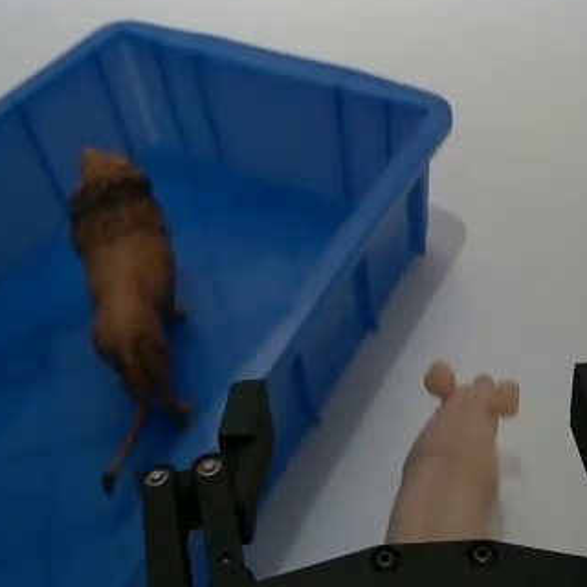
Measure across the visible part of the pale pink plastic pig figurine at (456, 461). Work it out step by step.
Physical size ≈ 2.6 cm
Opposite edges: (410, 450), (497, 472)
Size in the image = √((497 − 410)² + (472 − 450)²) = 90 px
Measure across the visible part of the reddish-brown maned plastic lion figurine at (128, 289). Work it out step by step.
Physical size ≈ 9.7 cm
Opposite edges: (109, 153), (147, 414)
Size in the image = √((147 − 109)² + (414 − 153)²) = 264 px
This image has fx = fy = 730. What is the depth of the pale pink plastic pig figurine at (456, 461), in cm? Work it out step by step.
Depth = focal length × physical size / size in the image = 730 × 2.6 / 90 = 21.1 cm
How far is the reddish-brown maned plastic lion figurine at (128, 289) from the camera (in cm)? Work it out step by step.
Depth = focal length × physical size / size in the image = 730 × 9.7 / 264 = 26.8 cm
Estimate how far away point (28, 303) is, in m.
0.310
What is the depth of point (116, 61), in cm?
34.4
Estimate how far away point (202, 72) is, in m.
0.335
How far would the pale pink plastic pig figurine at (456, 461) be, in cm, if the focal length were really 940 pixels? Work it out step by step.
Depth = focal length × physical size / size in the image = 940 × 2.6 / 90 = 27.2 cm
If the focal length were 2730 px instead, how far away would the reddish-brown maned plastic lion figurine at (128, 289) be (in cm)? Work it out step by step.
Depth = focal length × physical size / size in the image = 2730 × 9.7 / 264 = 100.3 cm
